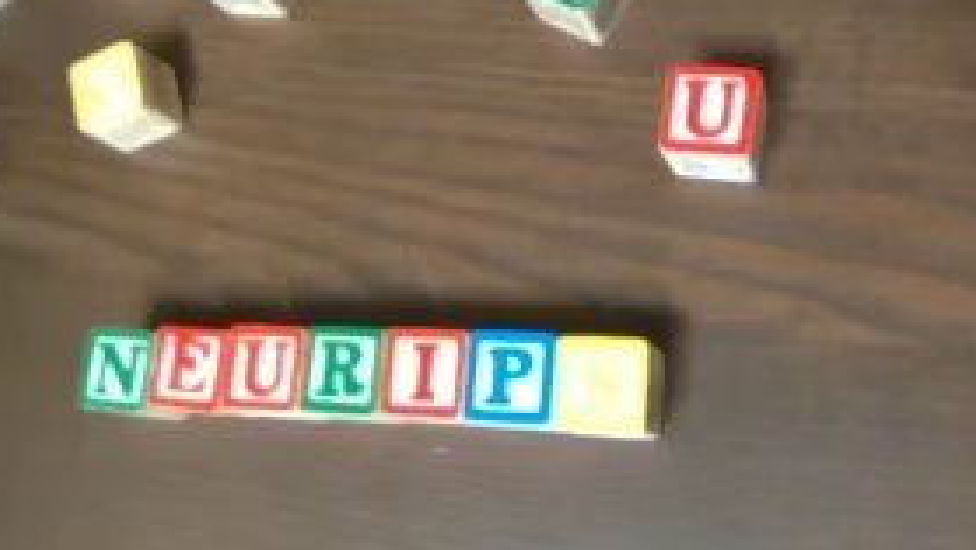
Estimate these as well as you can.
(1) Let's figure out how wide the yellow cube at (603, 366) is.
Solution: 3.3 cm.
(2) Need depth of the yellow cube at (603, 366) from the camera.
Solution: 36.2 cm.
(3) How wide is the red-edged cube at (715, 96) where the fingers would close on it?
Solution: 3.2 cm.
